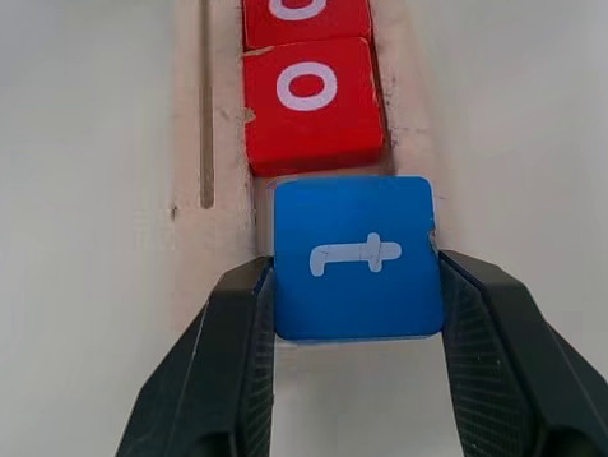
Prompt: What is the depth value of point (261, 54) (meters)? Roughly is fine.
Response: About 0.12 meters

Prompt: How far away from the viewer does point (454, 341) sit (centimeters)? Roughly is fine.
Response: About 9 centimeters

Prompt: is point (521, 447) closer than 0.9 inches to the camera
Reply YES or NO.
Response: NO

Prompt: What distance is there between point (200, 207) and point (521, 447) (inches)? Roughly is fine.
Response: About 3 inches

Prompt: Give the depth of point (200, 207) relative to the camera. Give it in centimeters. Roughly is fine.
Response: About 11 centimeters

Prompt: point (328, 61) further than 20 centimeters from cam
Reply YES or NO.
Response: NO

